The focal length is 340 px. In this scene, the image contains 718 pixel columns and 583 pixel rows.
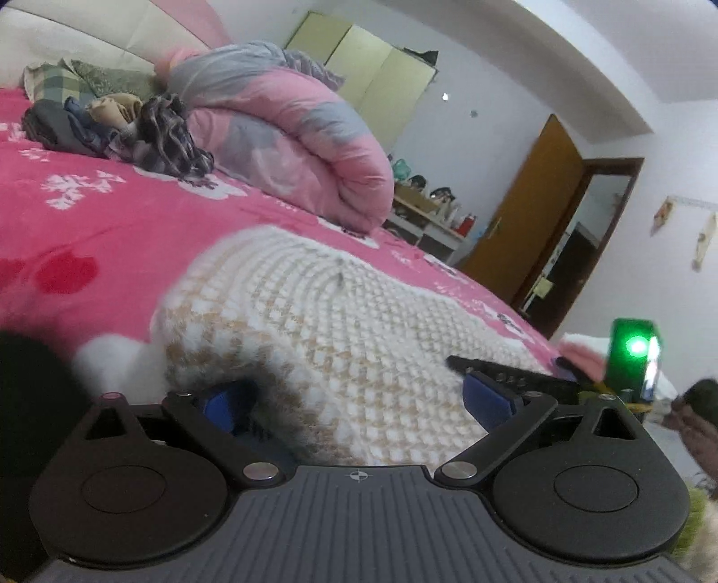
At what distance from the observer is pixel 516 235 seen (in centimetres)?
254.1

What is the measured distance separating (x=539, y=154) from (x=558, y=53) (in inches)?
34.84

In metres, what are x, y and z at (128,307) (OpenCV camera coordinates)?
(-0.144, 0.008, 0.172)

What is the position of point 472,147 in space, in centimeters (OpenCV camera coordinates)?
(94.4, -124.6, 253.4)

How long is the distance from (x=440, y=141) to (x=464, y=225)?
769 millimetres

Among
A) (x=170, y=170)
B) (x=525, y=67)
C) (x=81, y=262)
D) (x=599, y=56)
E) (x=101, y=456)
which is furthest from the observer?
(x=525, y=67)

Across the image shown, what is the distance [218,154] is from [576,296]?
2.362 m

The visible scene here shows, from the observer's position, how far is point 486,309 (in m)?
0.975

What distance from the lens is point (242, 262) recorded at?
0.234 meters

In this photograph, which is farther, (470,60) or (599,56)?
(470,60)

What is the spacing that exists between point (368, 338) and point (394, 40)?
301.4 centimetres

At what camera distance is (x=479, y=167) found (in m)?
2.572

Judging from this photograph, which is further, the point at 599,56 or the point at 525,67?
the point at 525,67

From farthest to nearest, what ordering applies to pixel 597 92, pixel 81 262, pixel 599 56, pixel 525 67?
1. pixel 525 67
2. pixel 597 92
3. pixel 599 56
4. pixel 81 262

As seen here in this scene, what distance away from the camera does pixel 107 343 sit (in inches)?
5.60

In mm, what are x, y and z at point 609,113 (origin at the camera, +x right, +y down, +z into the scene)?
(2396, -1750, 2217)

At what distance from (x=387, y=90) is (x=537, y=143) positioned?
1237mm

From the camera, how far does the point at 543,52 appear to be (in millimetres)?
2070

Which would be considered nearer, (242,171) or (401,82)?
(242,171)

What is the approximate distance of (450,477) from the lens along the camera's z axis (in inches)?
2.35

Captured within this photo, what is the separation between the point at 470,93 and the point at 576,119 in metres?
1.108

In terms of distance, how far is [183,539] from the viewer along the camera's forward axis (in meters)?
0.039

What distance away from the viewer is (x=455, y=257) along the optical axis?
2617mm
